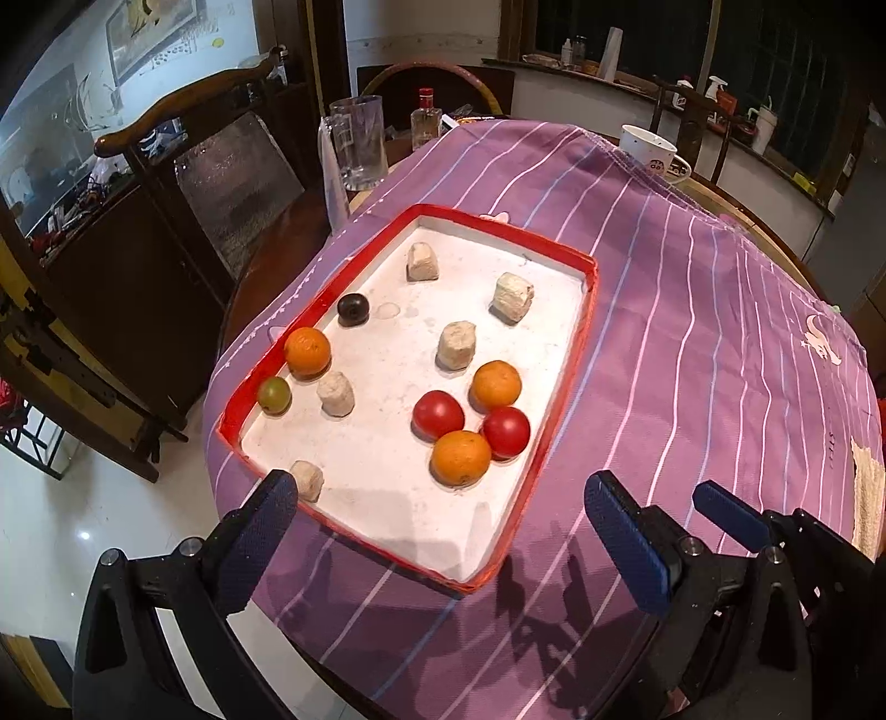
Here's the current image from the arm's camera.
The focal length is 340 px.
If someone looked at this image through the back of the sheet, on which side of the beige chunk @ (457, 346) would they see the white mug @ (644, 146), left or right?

left

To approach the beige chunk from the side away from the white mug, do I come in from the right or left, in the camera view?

left

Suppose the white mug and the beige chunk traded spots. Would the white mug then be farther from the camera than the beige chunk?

no

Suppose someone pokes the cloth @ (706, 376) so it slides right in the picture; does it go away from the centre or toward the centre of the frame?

away from the centre

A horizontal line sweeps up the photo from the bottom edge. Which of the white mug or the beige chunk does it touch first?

the beige chunk

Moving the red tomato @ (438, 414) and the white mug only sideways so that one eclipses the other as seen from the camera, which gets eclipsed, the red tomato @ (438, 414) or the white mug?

the white mug

